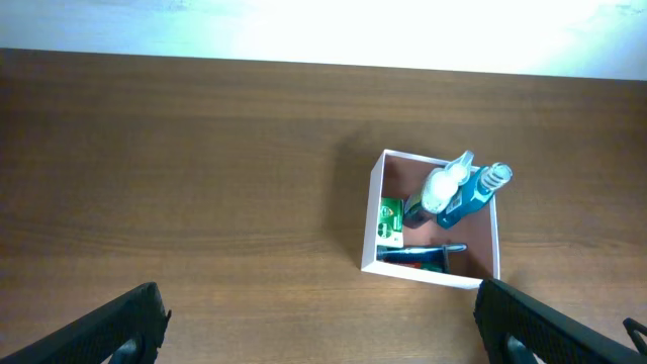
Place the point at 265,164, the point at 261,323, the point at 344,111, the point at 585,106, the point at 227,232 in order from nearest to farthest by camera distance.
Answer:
1. the point at 261,323
2. the point at 227,232
3. the point at 265,164
4. the point at 344,111
5. the point at 585,106

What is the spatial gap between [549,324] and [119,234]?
61.2cm

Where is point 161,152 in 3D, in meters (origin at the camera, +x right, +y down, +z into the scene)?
(-0.304, -0.056, 0.605)

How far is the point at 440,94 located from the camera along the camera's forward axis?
73.2 cm

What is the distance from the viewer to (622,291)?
23.37 inches

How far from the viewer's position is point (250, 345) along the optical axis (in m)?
0.496

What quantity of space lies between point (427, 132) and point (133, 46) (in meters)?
0.632

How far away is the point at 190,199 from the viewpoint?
1.886ft

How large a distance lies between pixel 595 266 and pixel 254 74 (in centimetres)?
77.0

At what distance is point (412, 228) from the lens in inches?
23.33

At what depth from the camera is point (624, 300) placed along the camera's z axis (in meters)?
0.588

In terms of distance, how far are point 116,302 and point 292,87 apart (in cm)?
66.0

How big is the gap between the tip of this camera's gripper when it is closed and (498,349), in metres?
0.049

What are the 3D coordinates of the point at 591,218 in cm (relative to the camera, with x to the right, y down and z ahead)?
(53.2, 7.3, 64.8)

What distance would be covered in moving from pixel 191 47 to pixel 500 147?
26.85 inches

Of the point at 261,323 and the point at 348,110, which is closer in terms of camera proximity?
the point at 261,323

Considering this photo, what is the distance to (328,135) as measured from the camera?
0.657 meters

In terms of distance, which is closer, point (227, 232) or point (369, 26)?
point (227, 232)

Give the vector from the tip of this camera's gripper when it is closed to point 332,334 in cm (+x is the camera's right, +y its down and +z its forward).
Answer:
(1.2, 20.5, 41.9)

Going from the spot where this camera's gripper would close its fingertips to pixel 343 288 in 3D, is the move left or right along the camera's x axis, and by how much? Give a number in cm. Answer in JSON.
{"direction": "right", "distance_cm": 3.1}

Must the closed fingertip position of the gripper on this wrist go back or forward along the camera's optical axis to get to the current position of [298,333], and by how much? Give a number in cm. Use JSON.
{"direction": "forward", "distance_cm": 41.4}

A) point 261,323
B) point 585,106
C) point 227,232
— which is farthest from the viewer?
point 585,106

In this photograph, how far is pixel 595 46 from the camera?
2.336ft

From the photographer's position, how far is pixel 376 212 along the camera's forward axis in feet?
1.714

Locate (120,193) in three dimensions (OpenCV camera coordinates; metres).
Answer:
(-0.355, 0.019, 0.566)

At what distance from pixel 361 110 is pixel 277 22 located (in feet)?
0.779

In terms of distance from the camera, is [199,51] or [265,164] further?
[199,51]
